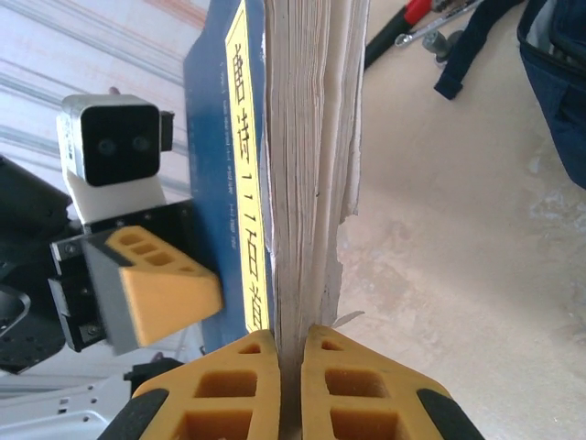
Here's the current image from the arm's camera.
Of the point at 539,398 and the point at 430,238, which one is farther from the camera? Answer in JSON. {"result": "point at 430,238"}
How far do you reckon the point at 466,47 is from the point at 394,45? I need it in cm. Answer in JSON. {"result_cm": 12.7}
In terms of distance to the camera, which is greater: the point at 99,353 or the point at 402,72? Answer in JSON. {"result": "point at 99,353"}
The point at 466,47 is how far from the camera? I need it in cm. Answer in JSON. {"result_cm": 31.0}
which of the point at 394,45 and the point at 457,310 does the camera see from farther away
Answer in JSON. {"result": "point at 394,45"}
